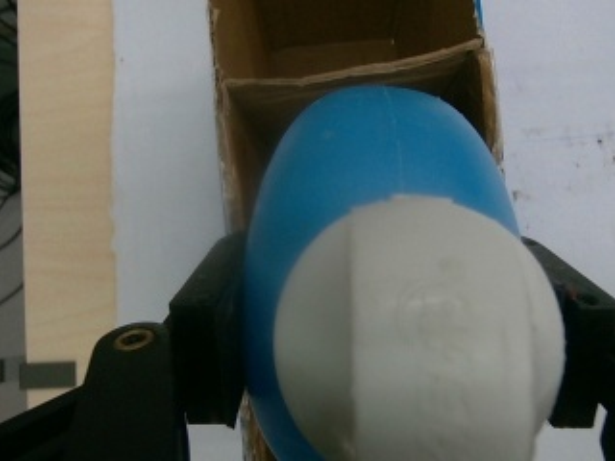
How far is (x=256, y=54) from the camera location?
0.246 m

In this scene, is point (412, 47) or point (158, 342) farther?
point (412, 47)

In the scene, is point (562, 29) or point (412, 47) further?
point (562, 29)

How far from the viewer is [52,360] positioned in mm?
344

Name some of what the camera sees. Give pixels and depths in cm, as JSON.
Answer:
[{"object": "white cap", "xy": [416, 325], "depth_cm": 5.2}]

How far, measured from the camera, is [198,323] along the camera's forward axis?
0.073 metres

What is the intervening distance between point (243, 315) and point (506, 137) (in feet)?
0.944

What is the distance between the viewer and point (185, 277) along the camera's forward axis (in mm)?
327

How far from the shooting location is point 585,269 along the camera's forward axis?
292mm

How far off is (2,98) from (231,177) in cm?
115.9

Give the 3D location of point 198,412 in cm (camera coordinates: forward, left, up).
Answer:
(7.7, 2.0, -3.3)

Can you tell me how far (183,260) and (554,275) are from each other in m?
0.286

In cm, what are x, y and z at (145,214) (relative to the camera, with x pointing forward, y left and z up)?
(33.2, 12.6, 1.3)

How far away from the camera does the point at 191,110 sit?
334mm

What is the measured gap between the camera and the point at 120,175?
33.9 centimetres

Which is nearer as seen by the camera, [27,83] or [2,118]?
[27,83]

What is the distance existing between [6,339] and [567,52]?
1.244 metres

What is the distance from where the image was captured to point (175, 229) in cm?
32.9
